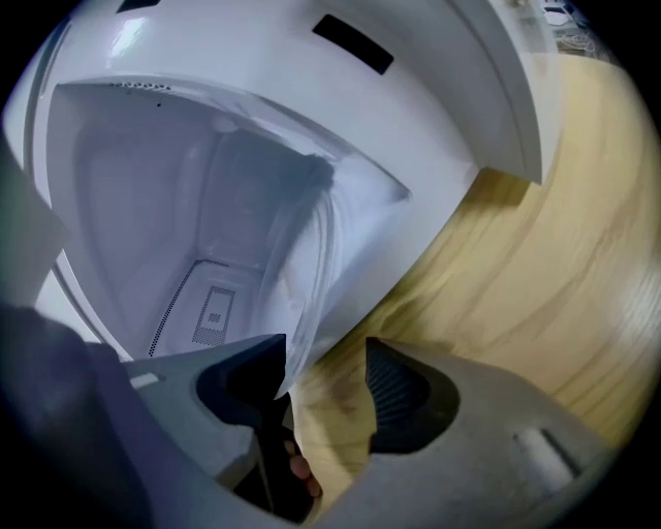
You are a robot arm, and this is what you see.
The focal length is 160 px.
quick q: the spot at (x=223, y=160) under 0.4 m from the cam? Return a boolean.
True
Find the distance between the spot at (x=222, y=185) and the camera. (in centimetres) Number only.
24.0
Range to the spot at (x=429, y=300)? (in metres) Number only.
0.089
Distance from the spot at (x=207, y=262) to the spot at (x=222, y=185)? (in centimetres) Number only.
18.1
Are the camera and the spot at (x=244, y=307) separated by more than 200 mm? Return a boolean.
True
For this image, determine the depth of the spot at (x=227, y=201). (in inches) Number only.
10.4
